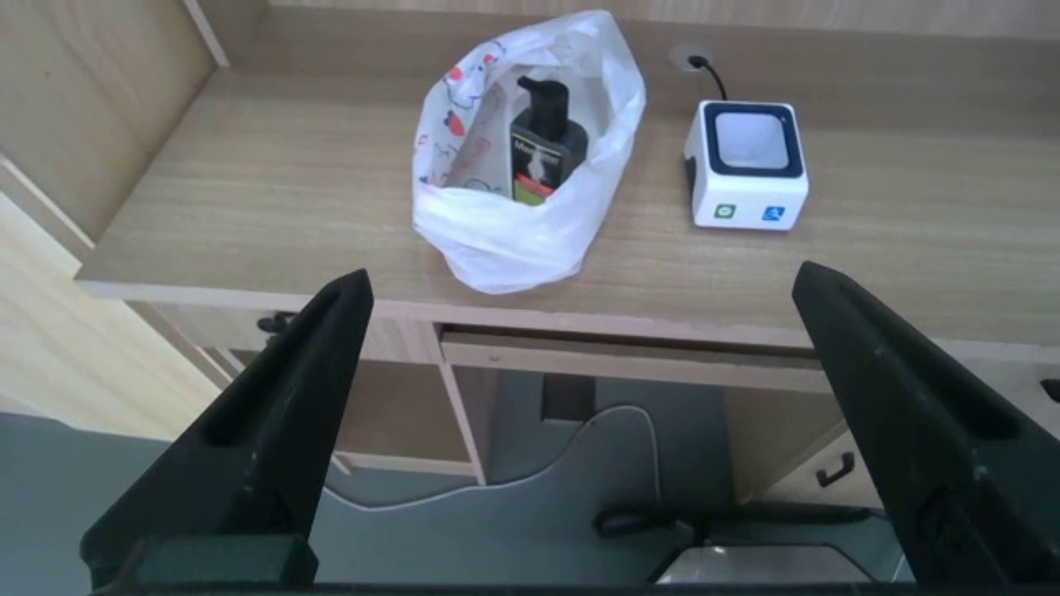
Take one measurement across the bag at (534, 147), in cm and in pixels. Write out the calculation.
True size ≈ 20.1 cm
Endpoints: (424, 102), (619, 182)
Apparent size = √((619 - 424)² + (182 - 102)²) = 211 px
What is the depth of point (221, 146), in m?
0.592
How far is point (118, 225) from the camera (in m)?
0.530
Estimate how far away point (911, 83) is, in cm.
66.1
